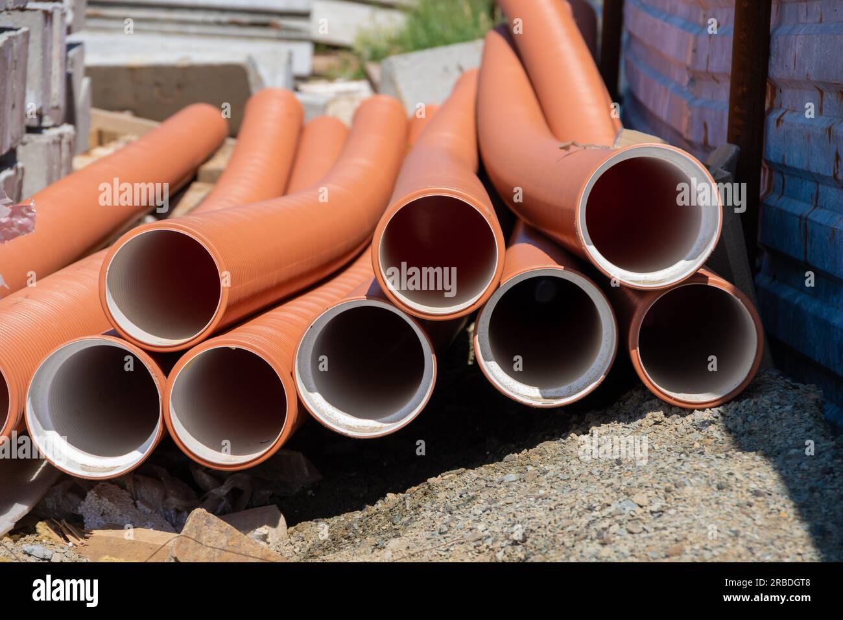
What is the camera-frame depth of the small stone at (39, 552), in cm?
331.4
